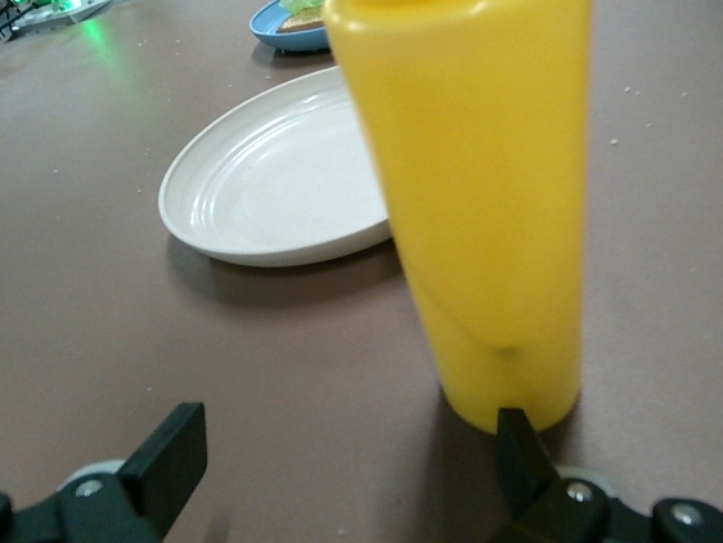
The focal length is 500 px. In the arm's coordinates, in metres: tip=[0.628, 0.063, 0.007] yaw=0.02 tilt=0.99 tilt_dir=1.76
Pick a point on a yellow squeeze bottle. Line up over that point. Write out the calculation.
Yellow squeeze bottle: pixel (458, 25)
Where the gripper would land: (364, 432)
Offset right in the picture ~ 0.052 m
Offset up in the picture ~ -0.006 m, ignoring height (the point only appears above the landing spot because of the viewpoint)
Picture right, in the arm's axes = (cos(yaw), sin(yaw)) = (cos(0.02), sin(0.02)) = (1.000, 0.020)
Picture up, in the arm's axes = (-sin(yaw), cos(yaw)) = (-0.020, 1.000)
Move = offset right * picture right + offset up * picture up = 0.052 * (1.000, 0.020) + (-0.006) * (-0.020, 1.000) = (0.052, -0.005) m
Goal = tip + move = (0.628, 0.063) + (0.052, -0.005) = (0.680, 0.058) m
Length of the move = sqrt(0.052**2 + (-0.005)**2) = 0.052 m
Lined up before moving (within 0.02 m)? 0.052 >= 0.02, so no
